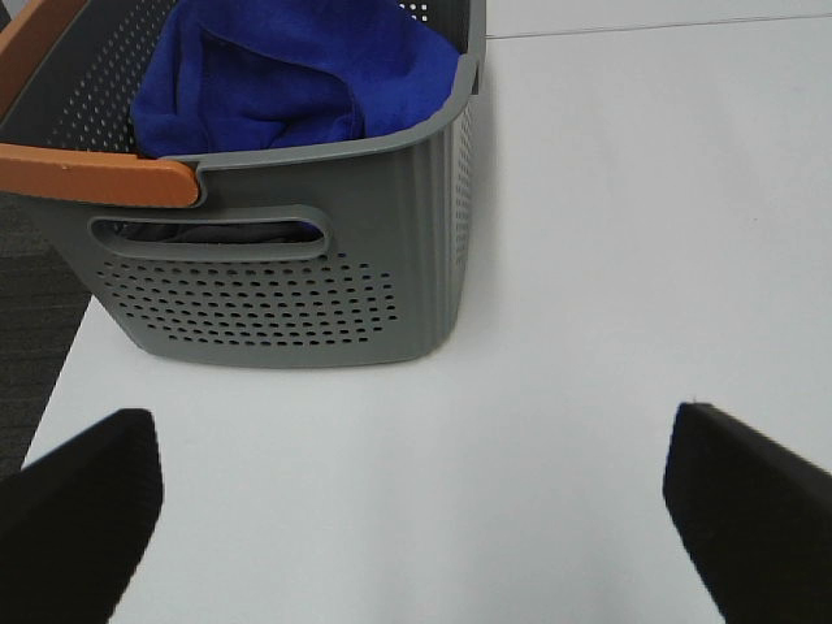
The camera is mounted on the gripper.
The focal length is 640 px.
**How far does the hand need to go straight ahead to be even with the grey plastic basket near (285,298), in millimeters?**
The grey plastic basket near (285,298): 232 millimeters.

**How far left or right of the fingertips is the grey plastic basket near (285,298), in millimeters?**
Should be 68 millimeters left.

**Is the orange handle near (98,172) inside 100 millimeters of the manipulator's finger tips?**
No.

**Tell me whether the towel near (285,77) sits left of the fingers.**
Yes.

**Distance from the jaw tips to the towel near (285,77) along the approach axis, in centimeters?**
About 38 centimeters along the axis.

